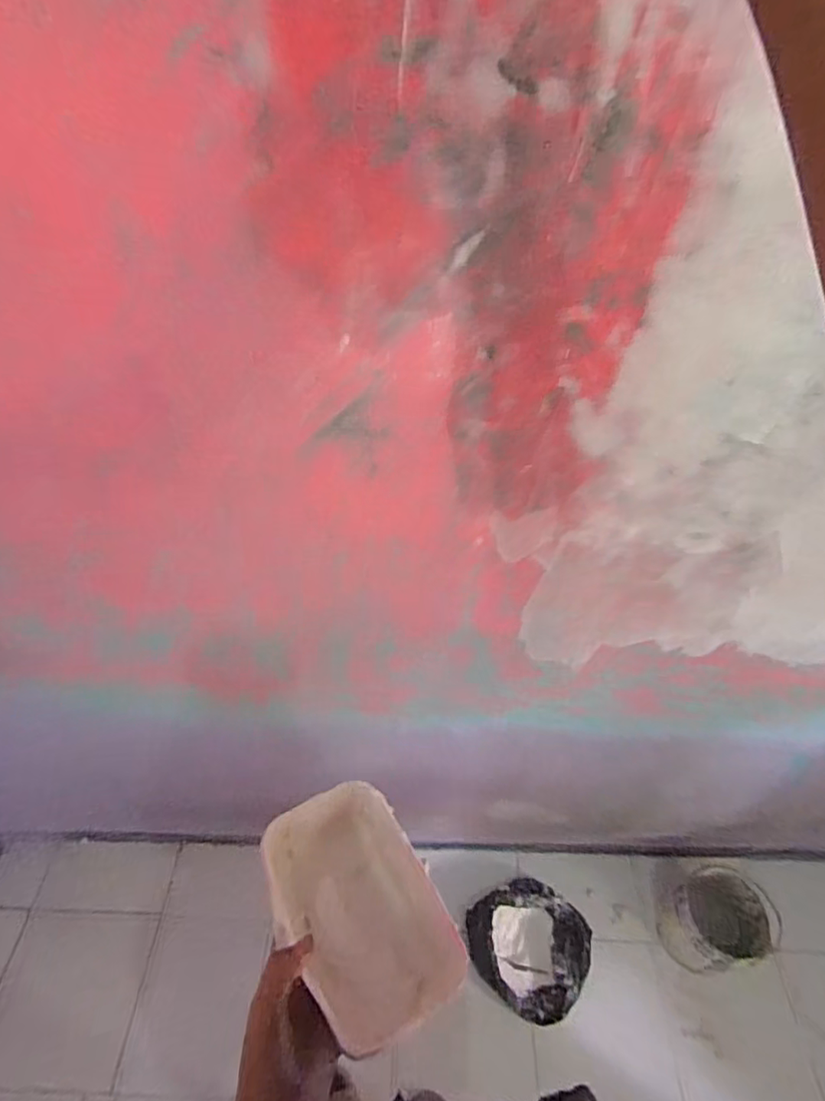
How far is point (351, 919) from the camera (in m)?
0.46
